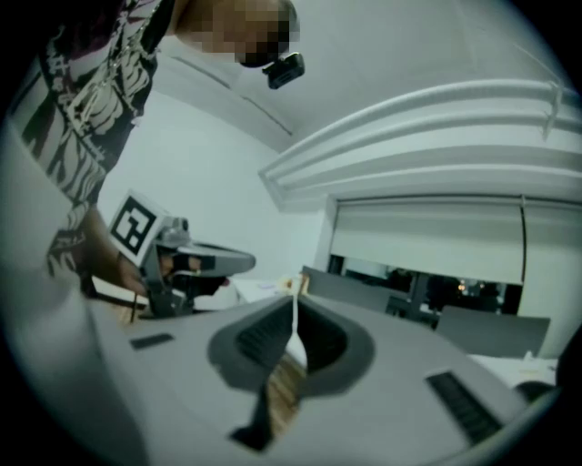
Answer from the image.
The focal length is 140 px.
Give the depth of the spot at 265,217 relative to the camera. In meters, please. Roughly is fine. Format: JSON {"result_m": 1.82}
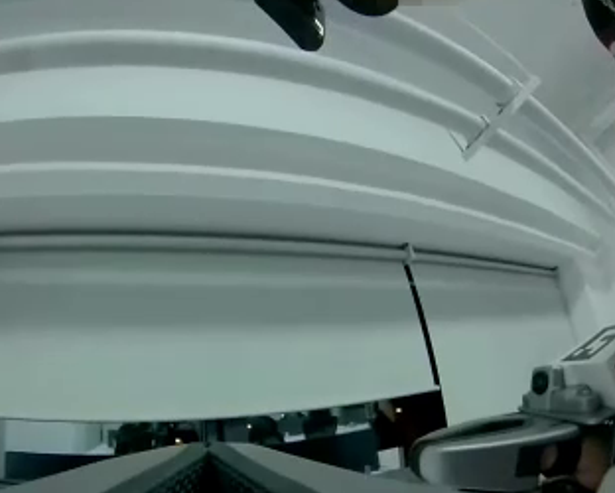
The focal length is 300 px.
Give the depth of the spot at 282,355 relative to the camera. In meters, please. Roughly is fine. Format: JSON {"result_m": 0.91}
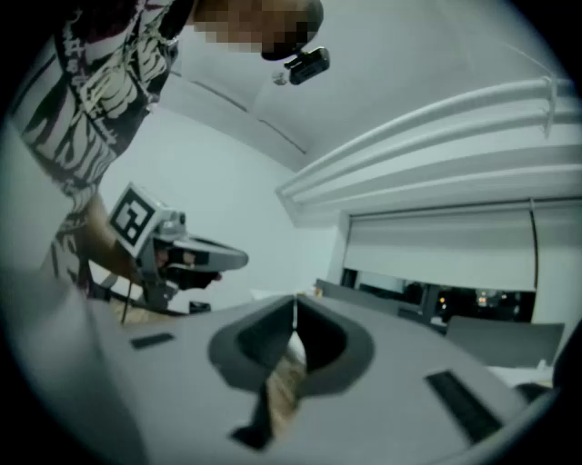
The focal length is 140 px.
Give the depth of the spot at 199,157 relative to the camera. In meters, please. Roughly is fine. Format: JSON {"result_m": 1.32}
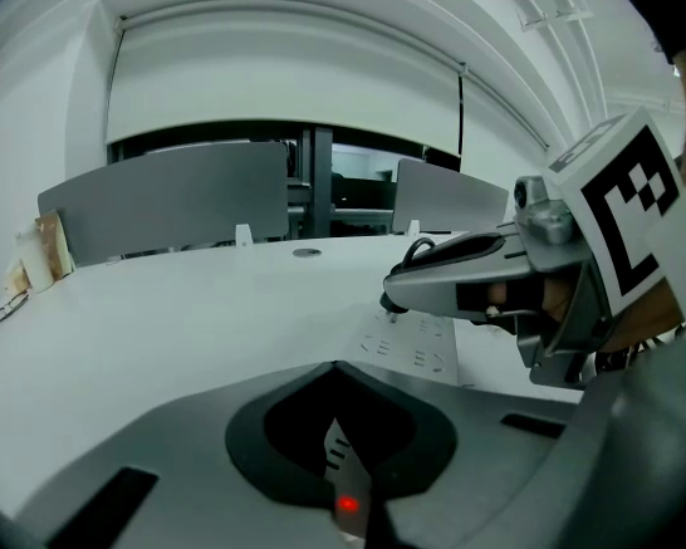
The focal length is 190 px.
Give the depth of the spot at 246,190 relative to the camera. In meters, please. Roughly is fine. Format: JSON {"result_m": 0.40}
